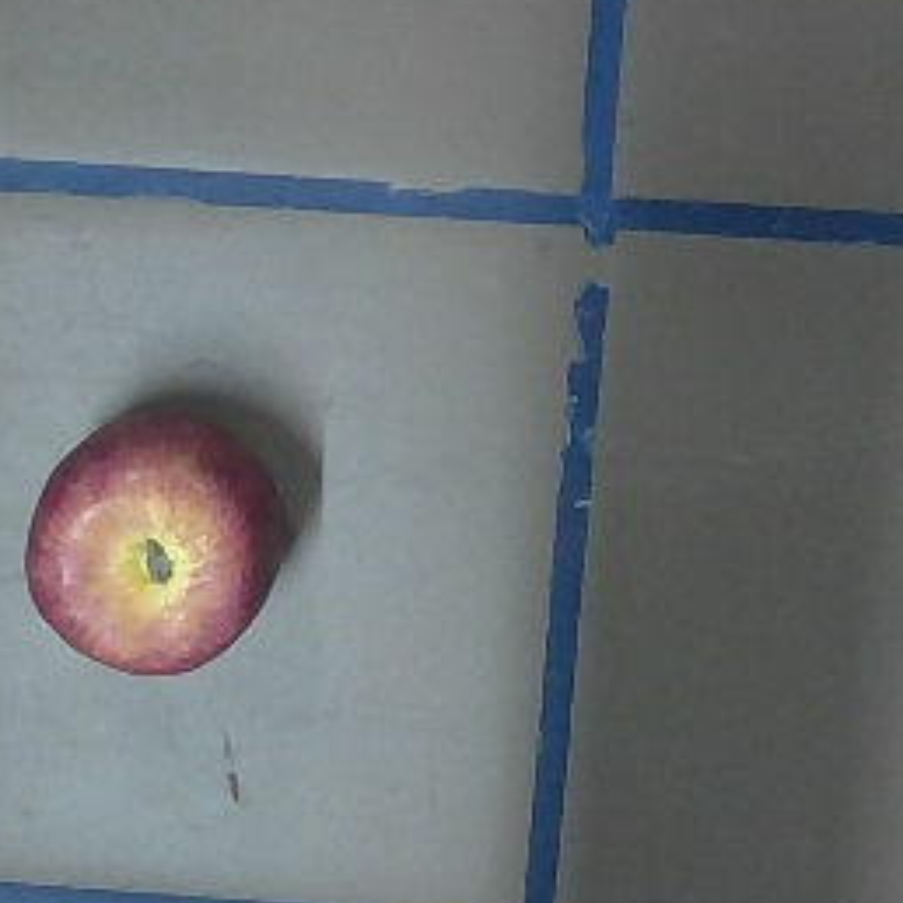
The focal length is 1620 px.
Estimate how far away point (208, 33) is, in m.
0.49
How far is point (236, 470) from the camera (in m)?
0.47
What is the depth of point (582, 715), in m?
0.52
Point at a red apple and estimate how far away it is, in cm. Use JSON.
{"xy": [159, 526], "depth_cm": 45.7}
